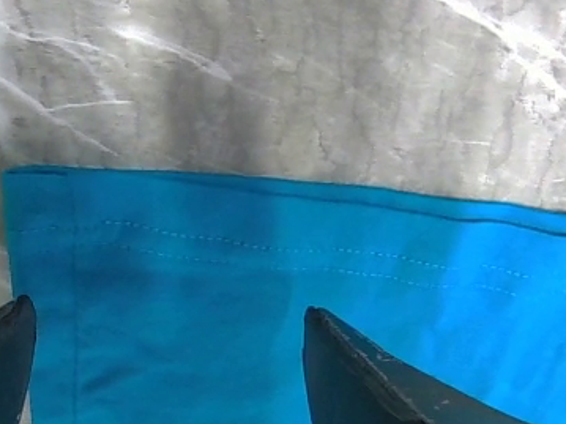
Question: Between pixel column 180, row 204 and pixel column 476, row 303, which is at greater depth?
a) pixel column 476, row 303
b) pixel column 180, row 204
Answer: a

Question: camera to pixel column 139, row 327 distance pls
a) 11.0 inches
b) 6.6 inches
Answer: b

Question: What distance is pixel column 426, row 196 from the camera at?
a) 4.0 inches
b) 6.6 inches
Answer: b

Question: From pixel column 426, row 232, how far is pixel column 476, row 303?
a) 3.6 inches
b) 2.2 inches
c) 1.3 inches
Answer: c

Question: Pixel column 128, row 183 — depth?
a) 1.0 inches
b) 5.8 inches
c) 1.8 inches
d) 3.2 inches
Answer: b

